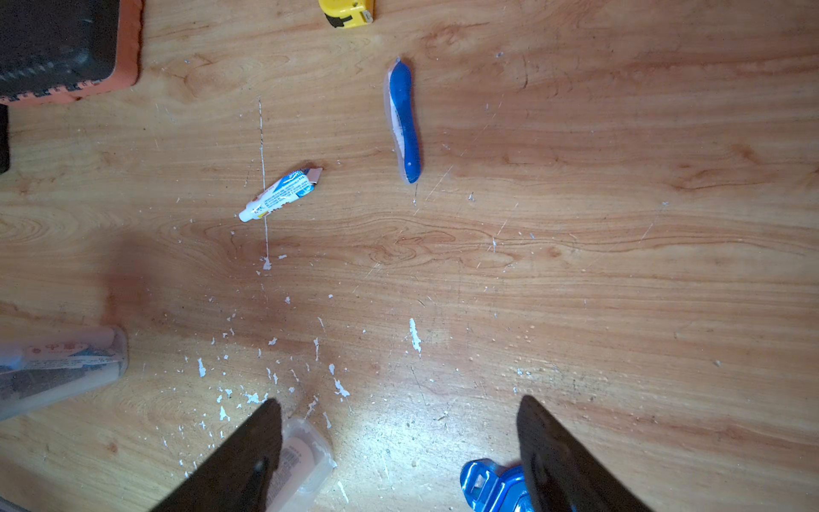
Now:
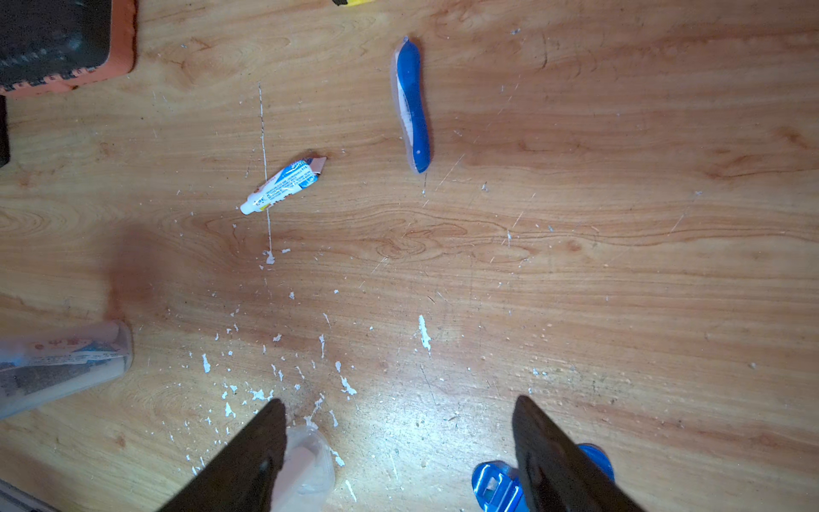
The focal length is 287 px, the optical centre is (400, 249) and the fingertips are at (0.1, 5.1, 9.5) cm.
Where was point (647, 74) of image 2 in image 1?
[617, 96]
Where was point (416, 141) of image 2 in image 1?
[407, 153]
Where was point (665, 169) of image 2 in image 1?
[635, 181]
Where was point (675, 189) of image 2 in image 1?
[644, 200]
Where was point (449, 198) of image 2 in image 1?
[438, 207]
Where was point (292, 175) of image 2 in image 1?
[289, 185]
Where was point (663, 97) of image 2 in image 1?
[632, 116]
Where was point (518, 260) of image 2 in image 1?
[503, 265]
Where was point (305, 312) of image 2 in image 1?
[300, 316]
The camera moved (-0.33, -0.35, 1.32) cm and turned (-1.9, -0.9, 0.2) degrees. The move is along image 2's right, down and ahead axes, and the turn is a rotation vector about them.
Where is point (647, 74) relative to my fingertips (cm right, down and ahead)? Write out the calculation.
Same point in image 1: (617, 96)
Lens distortion: small
With the camera's turn undone = (617, 96) rotated by (1.9, 0.9, -0.2) degrees = (628, 81)
Shift in x = 628 − 647 = -19 px
Pixels from centre = 628 − 400 = 228 px
Depth = (focal length × move right − pixels from centre × move ahead) / shift = (287 × (-0.33) − 228 × 1.32) / (-19) = (-94.71 − 300.96) / (-19) = -395.67 / (-19) = 20.8 cm
Right of the camera ≈ 17.9 cm
Down from the camera ≈ -11.8 cm
Offset = (right, down, depth) − fingertips = (17.9, -11.8, 20.8) − (0.1, 5.1, 9.5) = (17.8, -16.9, 11.3) cm
If I closed now, would that point be between the fingertips? no
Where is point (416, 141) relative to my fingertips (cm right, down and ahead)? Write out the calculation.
Same point in image 1: (407, 153)
Lens distortion: small
With the camera's turn undone = (407, 153) rotated by (1.9, 0.9, -0.2) degrees = (411, 142)
Shift in x = 411 − 416 = -5 px, too small to triangulate
Depth by eye ≈ 24.3 cm
Right of the camera ≈ 1.3 cm
Down from the camera ≈ -8.5 cm
Offset = (right, down, depth) − fingertips = (1.3, -8.5, 24.3) − (0.1, 5.1, 9.5) = (1.2, -13.6, 14.8) cm
If I closed now, would that point be between the fingertips? no
